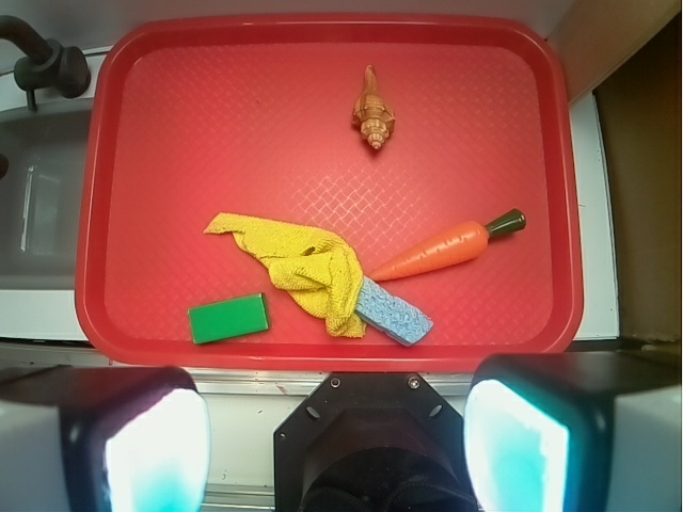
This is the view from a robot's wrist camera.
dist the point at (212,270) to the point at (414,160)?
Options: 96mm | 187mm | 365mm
187mm
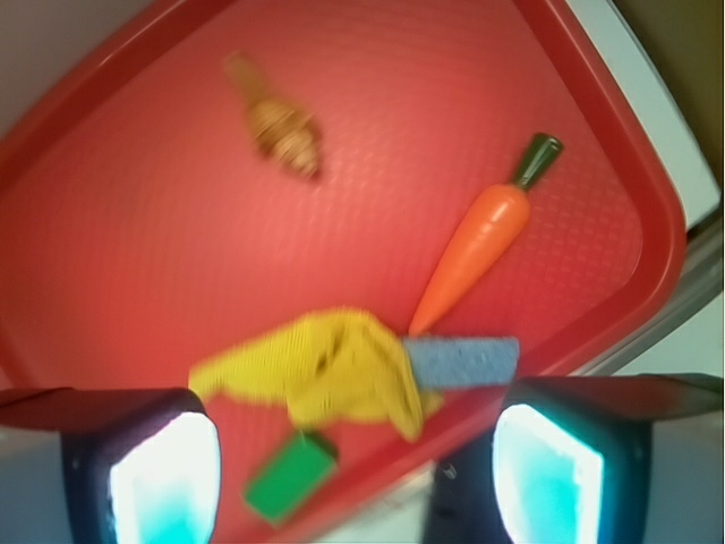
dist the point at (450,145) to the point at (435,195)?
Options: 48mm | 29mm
29mm
